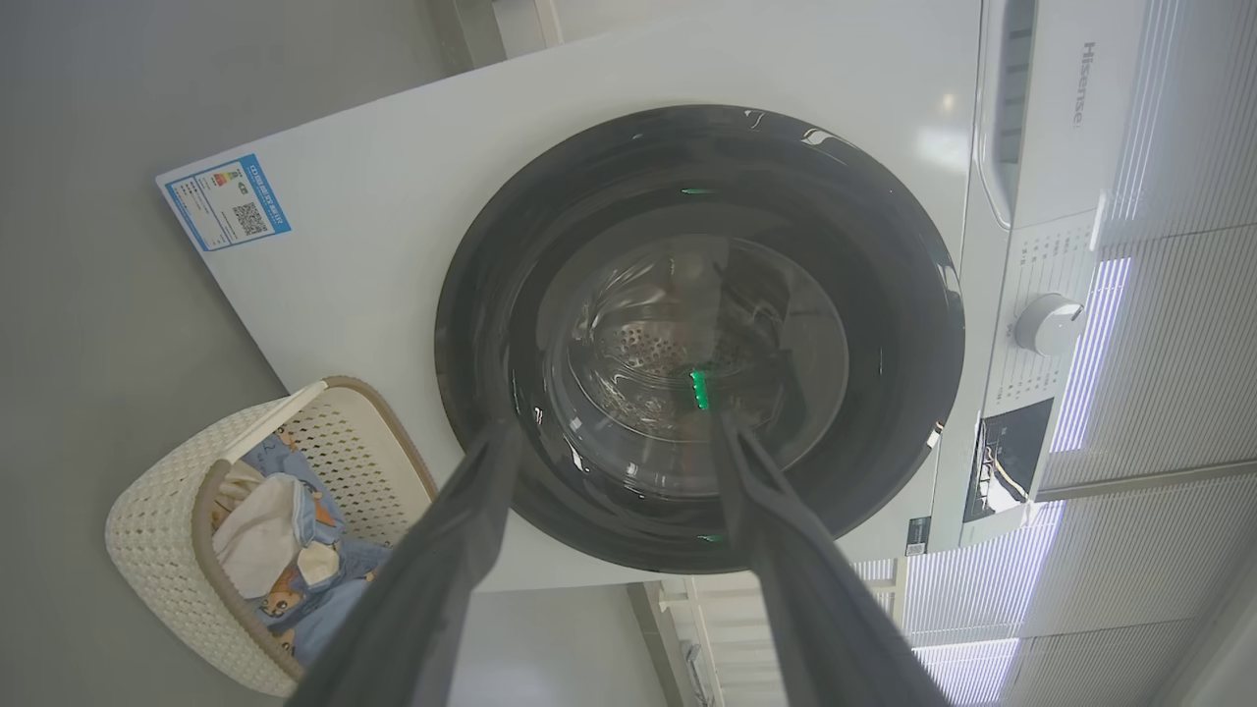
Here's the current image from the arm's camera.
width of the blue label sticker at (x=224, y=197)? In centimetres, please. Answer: The true width of the blue label sticker at (x=224, y=197) is 6.9 centimetres.
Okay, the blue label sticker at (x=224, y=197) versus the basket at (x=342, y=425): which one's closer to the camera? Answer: Between the blue label sticker at (x=224, y=197) and the basket at (x=342, y=425), the lens is nearest to the blue label sticker.
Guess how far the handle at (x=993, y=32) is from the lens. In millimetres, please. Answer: The depth of the handle at (x=993, y=32) is 338 millimetres.
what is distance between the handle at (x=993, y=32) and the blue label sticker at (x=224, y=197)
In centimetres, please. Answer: Taking depth into account, the handle at (x=993, y=32) and the blue label sticker at (x=224, y=197) are 65.8 centimetres apart.
